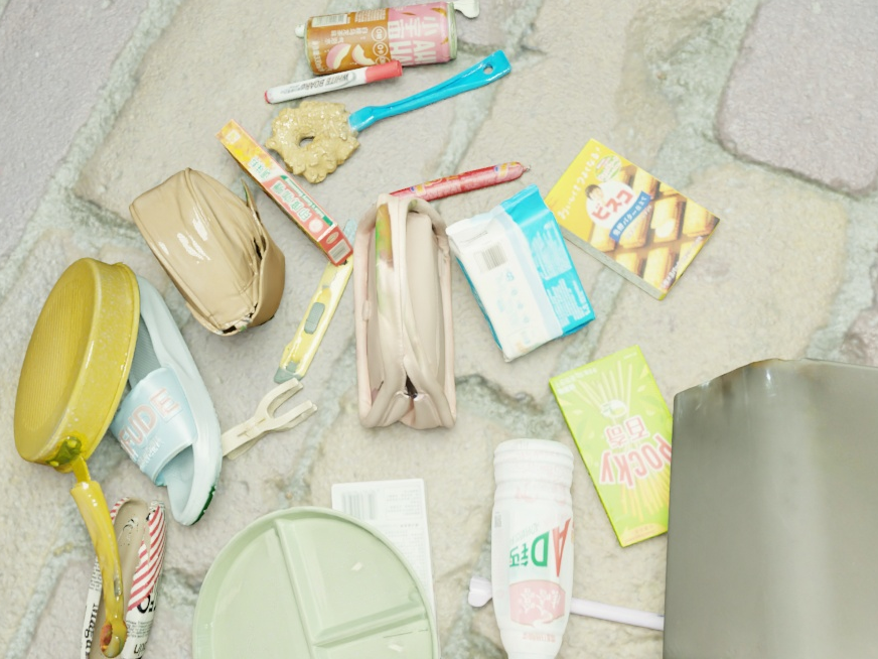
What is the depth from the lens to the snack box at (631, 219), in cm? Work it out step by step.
Edges: (563, 173), (693, 260)
Actual span across the view: about 14.3 cm
Apparent span = sqrt((693 - 563)^2 + (260 - 173)^2) = 156 px
Focal length: about 920 px
Depth = focal length * actual span / apparent span = 920 * 14.3 / 156 = 84.3 cm
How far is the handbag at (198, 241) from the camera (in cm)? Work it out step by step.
Edges: (174, 174), (264, 323)
Actual span across the view: about 15.5 cm
Apparent span = sqrt((264 - 174)^2 + (323 - 174)^2) = 174 px
Depth = focal length * actual span / apparent span = 920 * 15.5 / 174 = 82.0 cm
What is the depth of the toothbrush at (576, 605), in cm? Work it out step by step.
Edges: (468, 592), (662, 616)
Actual span across the view: about 16.7 cm
Apparent span = sqrt((662 - 468)^2 + (616 - 592)^2) = 195 px
Depth = focal length * actual span / apparent span = 920 * 16.7 / 195 = 78.8 cm
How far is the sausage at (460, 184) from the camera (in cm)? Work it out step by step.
Edges: (400, 197), (525, 166)
Actual span across the view: about 12.5 cm
Apparent span = sqrt((525 - 400)^2 + (197 - 166)^2) = 129 px
Depth = focal length * actual span / apparent span = 920 * 12.5 / 129 = 89.1 cm
